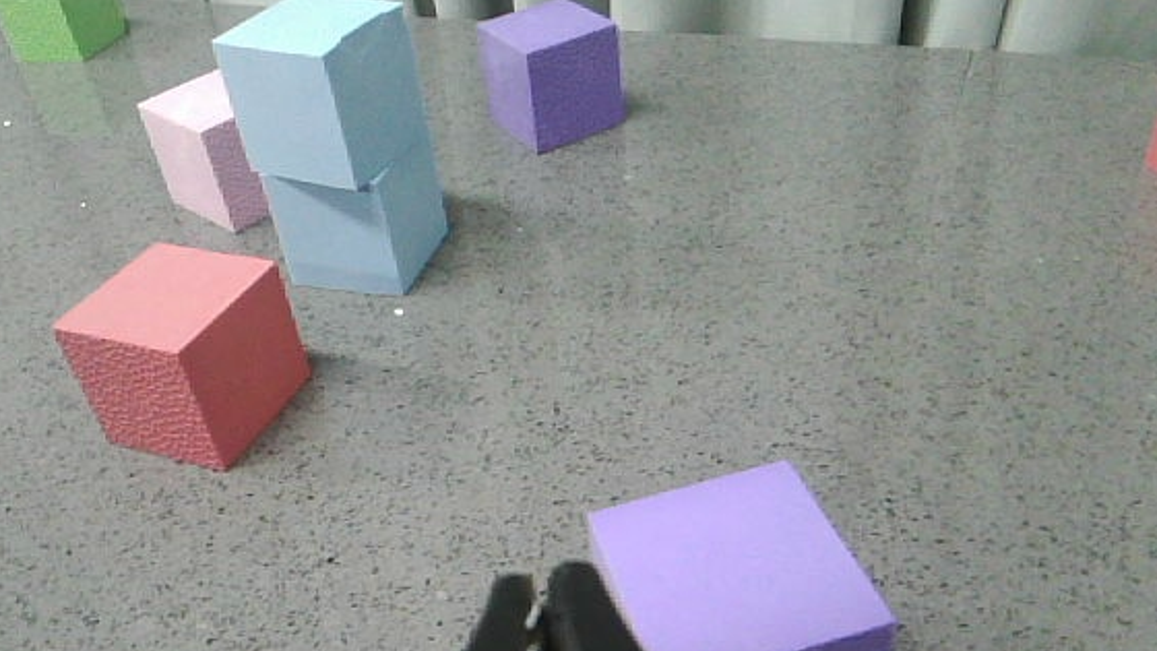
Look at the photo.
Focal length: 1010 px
[request] What's the depth of the purple cube at (730, 573) in this frame? (Unit: cm)
[reply] 26.3
[request] Find the true width of the red cube at (182, 350). (Unit: cm)
[reply] 9.1
